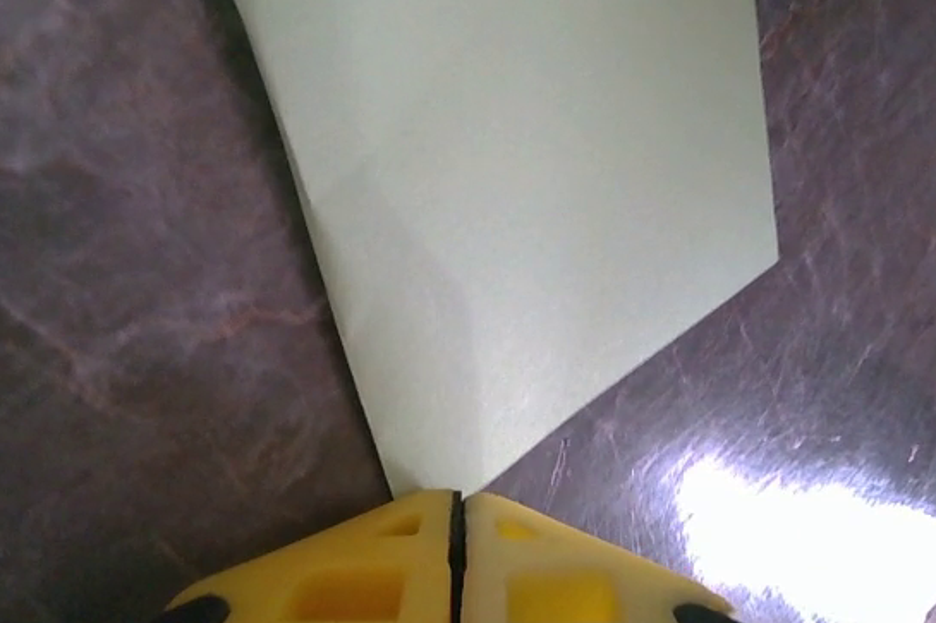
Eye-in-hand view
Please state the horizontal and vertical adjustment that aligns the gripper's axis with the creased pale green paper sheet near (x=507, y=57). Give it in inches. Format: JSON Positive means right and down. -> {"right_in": 0.2, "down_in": -2.4}
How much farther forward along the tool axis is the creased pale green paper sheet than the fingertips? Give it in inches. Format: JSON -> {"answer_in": 1.0}
